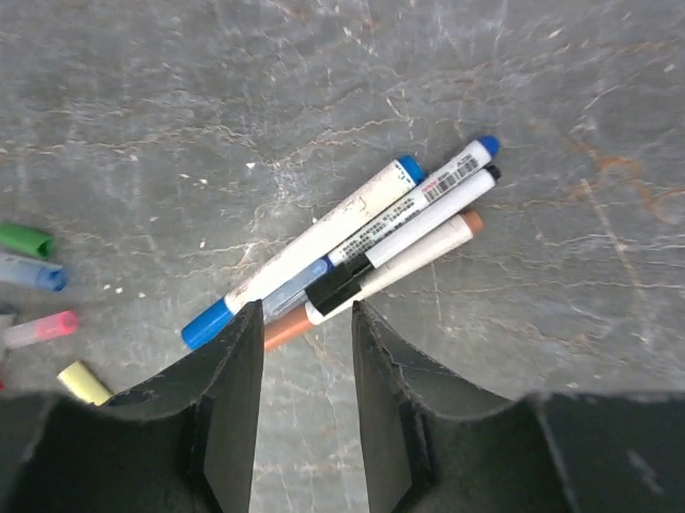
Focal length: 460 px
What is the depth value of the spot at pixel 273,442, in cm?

Estimated at 24.6cm.

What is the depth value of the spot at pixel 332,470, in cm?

Estimated at 24.5cm.

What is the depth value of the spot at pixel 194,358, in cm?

Estimated at 9.5cm.

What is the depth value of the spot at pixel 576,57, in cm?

Estimated at 21.1cm.

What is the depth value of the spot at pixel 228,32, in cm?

Estimated at 22.4cm.

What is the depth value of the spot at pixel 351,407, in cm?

Estimated at 24.0cm.

